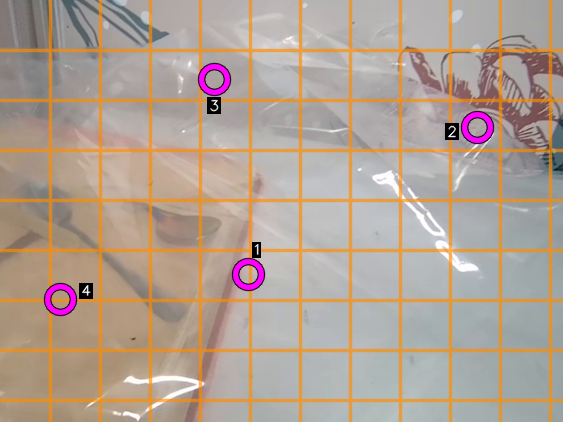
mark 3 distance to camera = 49.9 cm
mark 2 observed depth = 52.9 cm
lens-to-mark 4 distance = 24.0 cm
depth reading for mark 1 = 30.4 cm
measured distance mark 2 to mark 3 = 28.0 cm
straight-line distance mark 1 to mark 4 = 12.8 cm
